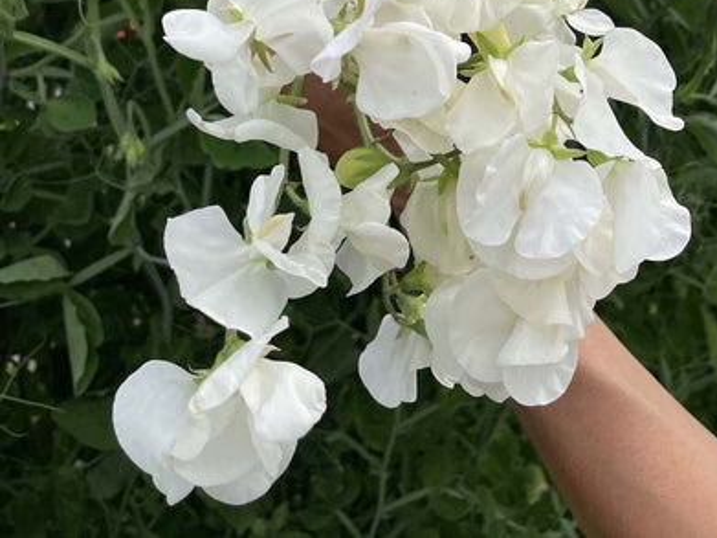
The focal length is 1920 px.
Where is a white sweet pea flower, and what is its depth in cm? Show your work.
Location: (219, 421)
Opposite edges: (120, 441), (323, 399)
Span in the image = √((323 - 120)² + (441 - 399)²) = 207 px
Actual span ≈ 6.6 cm
Distance = focal length × actual span / span in the image = 1920 × 6.6 / 207 = 61.2 cm
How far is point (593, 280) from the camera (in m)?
0.624
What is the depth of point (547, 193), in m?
0.604
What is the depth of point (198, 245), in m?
0.616
